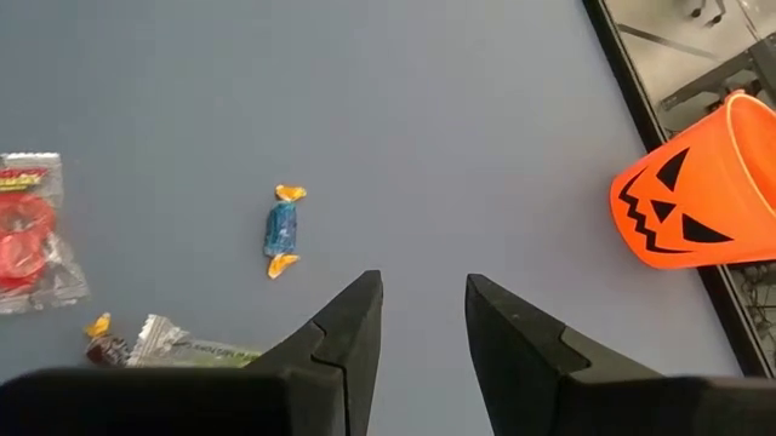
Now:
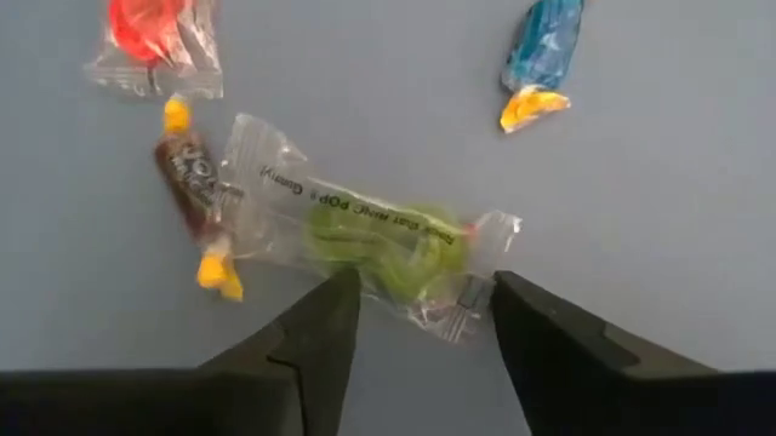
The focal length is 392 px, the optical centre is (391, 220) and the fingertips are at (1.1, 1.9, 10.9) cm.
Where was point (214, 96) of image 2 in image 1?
[77, 300]
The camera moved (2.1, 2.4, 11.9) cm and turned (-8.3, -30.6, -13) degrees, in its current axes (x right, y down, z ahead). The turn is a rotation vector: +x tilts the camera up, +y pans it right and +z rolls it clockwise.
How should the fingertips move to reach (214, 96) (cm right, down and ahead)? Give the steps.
Same point in image 1: (77, 300)
Lens distortion: small
Without the rotation = (77, 300) rotated by (8.3, 30.6, 13) degrees = (334, 195)
Parallax in x = 334 - 214 = 120 px
Pixels from centre = 334 - 391 = -57 px
Depth = (focal length * move right - pixels from centre * move ahead) / parallax = (392 * 2.1 - (-57) * 11.9) / 120 = (823.2 - (-678.3)) / 120 = 1501.5 / 120 = 12.5 cm
Right of the camera = (x - centre x) * depth / focal length = (214 - 391) * 12.5 / 392 = -5.6 cm
Down from the camera = (y - centre y) * depth / focal length = (96 - 220) * 12.5 / 392 = -4.0 cm
Offset = (right, down, depth) - fingertips = (-5.6, -4.0, 12.5) - (1.1, 1.9, 10.9) = (-6.7, -5.9, 1.6) cm
Between the fingers? no
